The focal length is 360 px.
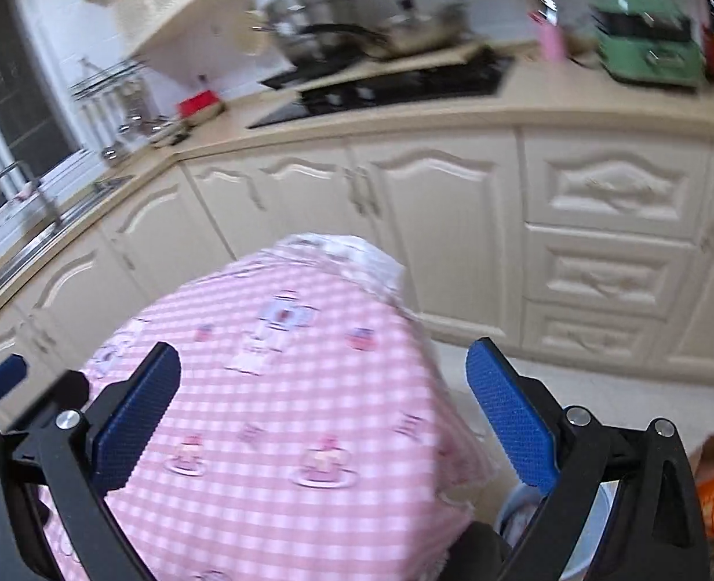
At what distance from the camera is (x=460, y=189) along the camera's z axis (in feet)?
2.371

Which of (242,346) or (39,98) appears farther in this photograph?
(39,98)

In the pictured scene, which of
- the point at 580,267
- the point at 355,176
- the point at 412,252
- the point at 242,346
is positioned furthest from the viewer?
the point at 412,252

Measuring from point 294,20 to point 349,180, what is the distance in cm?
51.1

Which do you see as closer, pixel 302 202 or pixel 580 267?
pixel 580 267

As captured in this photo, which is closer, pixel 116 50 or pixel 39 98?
pixel 39 98

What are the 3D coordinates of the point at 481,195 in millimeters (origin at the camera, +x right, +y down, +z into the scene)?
(266, -191, 703)

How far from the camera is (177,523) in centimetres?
25.8

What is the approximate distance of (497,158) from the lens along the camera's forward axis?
62.2cm

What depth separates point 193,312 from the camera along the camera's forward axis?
50.6 cm

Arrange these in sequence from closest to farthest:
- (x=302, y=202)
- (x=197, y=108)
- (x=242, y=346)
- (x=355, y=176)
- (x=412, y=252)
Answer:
(x=242, y=346) < (x=355, y=176) < (x=412, y=252) < (x=302, y=202) < (x=197, y=108)

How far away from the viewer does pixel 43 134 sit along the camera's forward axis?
1.127 m

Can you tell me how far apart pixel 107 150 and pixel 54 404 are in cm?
183.3

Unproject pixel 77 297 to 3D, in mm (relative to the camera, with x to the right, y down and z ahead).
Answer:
(-965, 60, 973)

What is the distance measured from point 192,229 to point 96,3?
141.0cm

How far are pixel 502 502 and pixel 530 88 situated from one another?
0.975 m

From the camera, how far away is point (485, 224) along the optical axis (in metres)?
0.754

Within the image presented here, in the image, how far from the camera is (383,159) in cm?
76.6

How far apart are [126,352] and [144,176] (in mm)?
909

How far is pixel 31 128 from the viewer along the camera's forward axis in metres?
1.059

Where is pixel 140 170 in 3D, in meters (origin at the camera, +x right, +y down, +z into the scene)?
(-0.859, -0.456, 1.179)

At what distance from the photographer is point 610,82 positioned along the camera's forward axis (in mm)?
514

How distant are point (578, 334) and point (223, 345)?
0.861m
